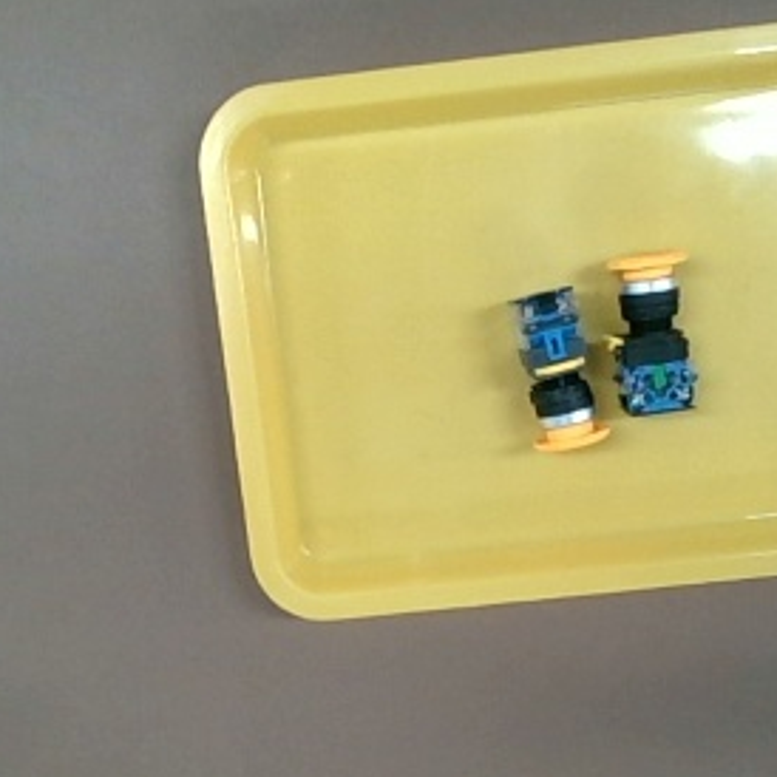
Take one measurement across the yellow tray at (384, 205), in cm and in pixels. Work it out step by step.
Real span ≈ 26.5 cm
Opposite edges: (542, 53), (602, 591)
Span in pixels = √((602 − 542)² + (591 − 53)²) = 541 px
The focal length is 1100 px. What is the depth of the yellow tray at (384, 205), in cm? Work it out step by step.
Distance = focal length × real span / span in pixels = 1100 × 26.5 / 541 = 53.9 cm
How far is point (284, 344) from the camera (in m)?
0.569
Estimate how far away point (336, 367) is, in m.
0.571
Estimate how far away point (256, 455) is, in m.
0.560
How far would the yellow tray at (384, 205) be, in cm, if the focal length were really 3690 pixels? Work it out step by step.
Distance = focal length × real span / span in pixels = 3690 × 26.5 / 541 = 180.7 cm
